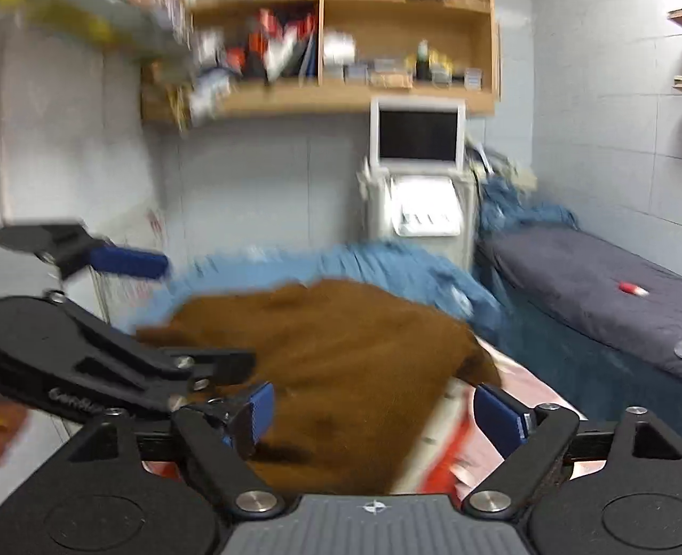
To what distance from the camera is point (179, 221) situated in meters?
1.717

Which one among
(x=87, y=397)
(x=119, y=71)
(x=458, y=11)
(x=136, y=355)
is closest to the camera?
(x=87, y=397)

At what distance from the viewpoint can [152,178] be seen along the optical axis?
5.011 feet

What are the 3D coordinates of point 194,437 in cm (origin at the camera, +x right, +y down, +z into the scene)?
(-3.2, 3.4, 7.6)

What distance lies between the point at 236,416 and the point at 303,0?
5.293 feet

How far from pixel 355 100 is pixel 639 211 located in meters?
1.381

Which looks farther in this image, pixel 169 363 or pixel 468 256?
pixel 468 256

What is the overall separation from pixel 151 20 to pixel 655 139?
195.9 cm

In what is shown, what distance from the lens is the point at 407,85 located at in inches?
53.36

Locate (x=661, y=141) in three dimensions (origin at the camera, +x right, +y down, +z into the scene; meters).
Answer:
(1.391, -0.628, 1.256)

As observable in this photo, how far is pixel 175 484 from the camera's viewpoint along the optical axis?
0.190 feet

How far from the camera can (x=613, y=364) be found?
0.871 m

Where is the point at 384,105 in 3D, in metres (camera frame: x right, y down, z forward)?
(0.148, -0.630, 1.356)

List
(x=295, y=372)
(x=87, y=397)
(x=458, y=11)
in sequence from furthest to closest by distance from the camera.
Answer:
1. (x=458, y=11)
2. (x=295, y=372)
3. (x=87, y=397)

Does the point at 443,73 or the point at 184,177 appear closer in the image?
the point at 443,73

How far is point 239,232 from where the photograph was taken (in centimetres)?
175.4

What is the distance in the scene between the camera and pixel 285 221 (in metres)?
1.760

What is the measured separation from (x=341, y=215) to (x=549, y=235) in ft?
3.361

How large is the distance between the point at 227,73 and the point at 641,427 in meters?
1.598

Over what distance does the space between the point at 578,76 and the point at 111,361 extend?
96.91 inches

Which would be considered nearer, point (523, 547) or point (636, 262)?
point (523, 547)

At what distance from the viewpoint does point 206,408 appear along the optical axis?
0.094 metres

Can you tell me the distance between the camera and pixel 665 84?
1155 mm
